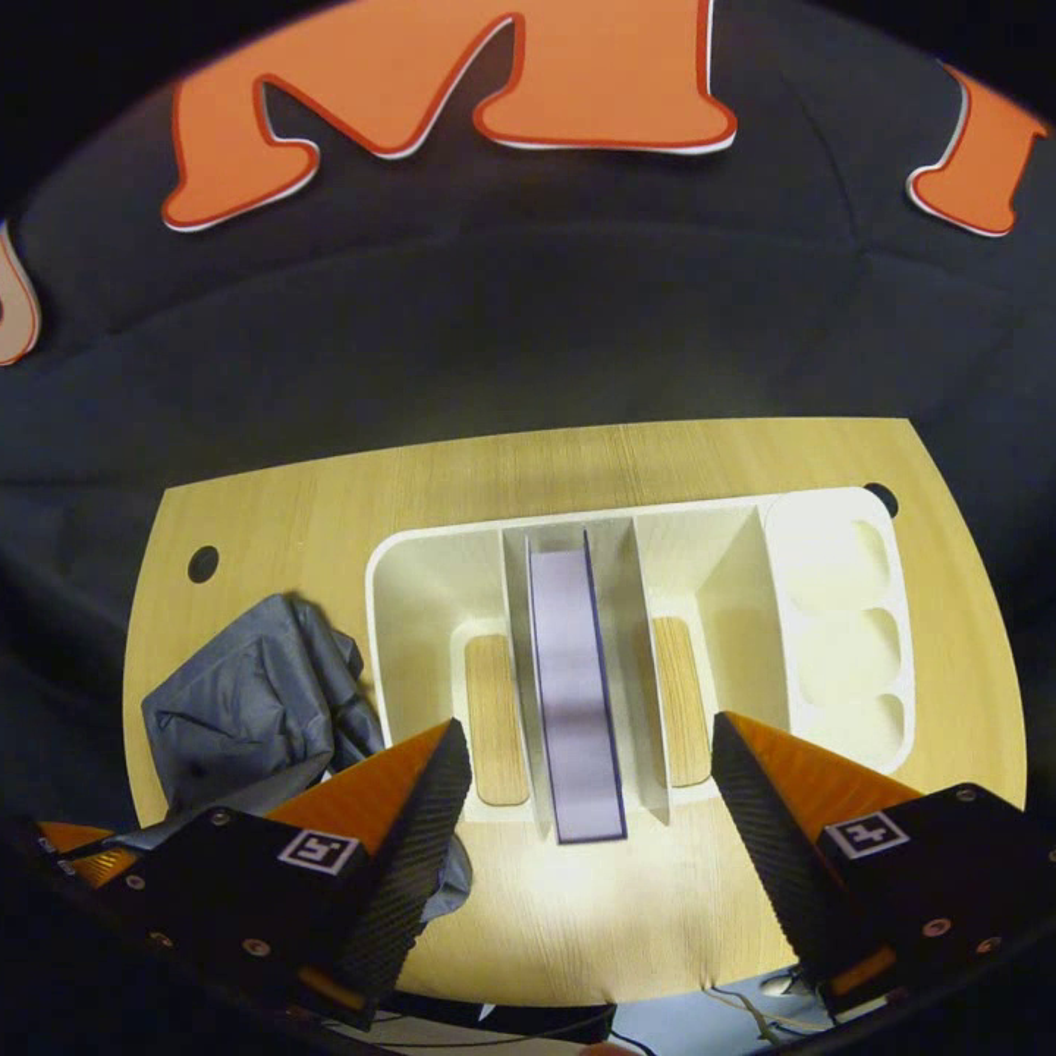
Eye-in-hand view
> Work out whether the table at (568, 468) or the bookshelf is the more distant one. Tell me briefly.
I think the table.
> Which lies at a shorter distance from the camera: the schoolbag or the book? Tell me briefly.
The book.
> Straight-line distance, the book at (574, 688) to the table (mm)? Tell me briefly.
Estimated: 370 mm.
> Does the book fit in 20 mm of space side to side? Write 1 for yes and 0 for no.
0
